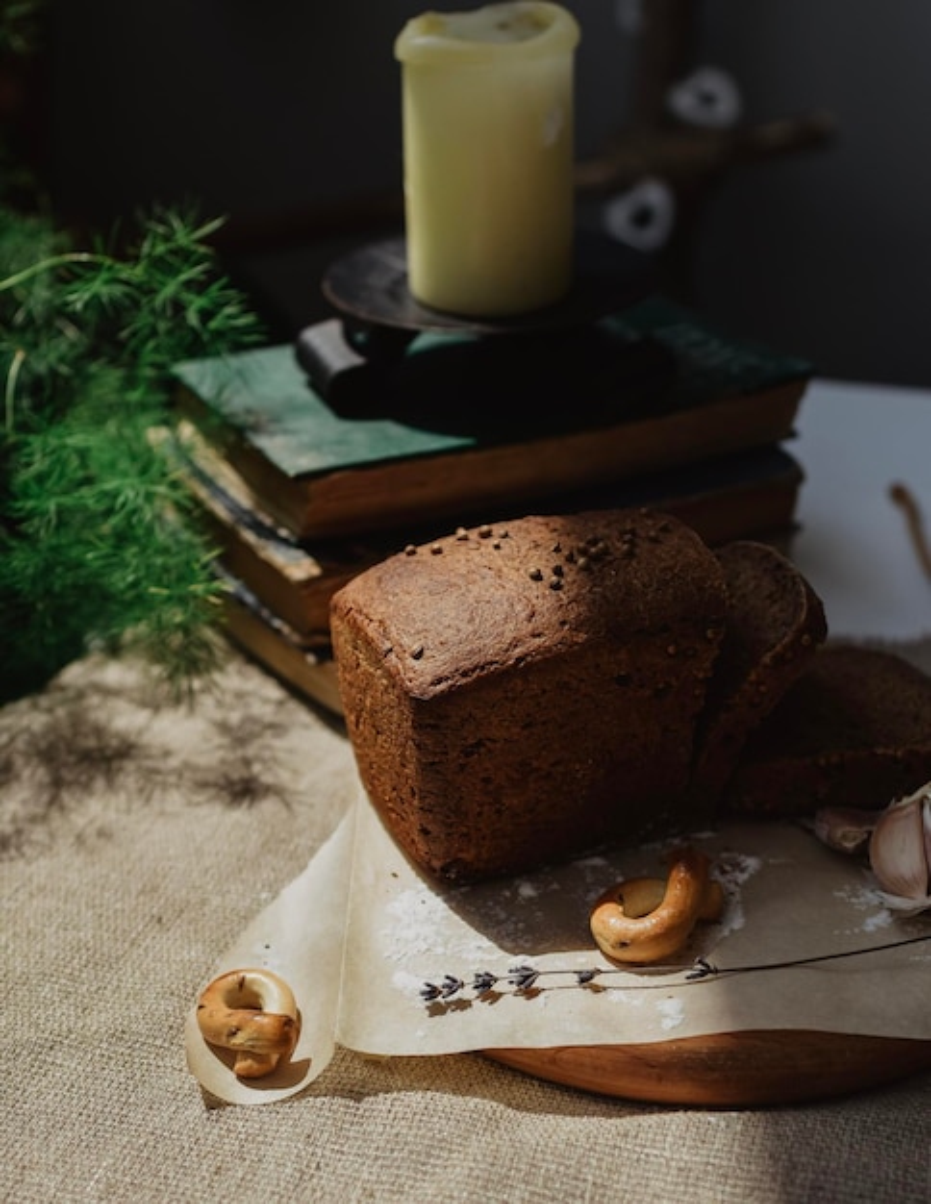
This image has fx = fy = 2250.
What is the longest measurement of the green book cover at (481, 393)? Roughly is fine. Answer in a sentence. The maximum extent of the green book cover at (481, 393) is roughly 24 centimetres.
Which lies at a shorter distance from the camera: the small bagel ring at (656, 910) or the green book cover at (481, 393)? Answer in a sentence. The small bagel ring at (656, 910) and the green book cover at (481, 393) differ in depth, and the closer of them is the small bagel ring.
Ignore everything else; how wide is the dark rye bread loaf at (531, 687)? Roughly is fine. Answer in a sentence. A gripper closing on the dark rye bread loaf at (531, 687) needs an opening of about 12 centimetres.
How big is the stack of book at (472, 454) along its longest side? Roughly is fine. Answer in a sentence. Measured along its longest side, the stack of book at (472, 454) is about 24 centimetres.
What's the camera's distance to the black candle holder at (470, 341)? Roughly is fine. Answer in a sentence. In this image, the depth of the black candle holder at (470, 341) is roughly 94 centimetres.
